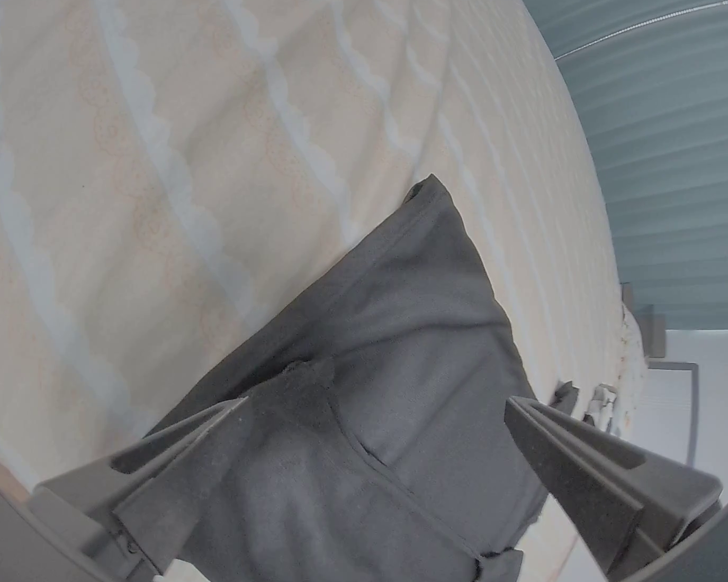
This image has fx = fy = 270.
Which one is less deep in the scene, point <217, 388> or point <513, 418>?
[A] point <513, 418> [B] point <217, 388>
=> [A] point <513, 418>
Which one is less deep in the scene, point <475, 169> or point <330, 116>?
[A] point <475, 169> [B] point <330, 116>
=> [B] point <330, 116>
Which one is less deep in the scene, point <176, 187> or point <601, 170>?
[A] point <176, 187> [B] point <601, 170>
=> [A] point <176, 187>
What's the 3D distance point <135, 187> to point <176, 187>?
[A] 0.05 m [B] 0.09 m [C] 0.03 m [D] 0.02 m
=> [D] 0.02 m
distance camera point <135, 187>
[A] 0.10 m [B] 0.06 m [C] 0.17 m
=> [A] 0.10 m
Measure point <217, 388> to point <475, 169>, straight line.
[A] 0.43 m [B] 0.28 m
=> [B] 0.28 m
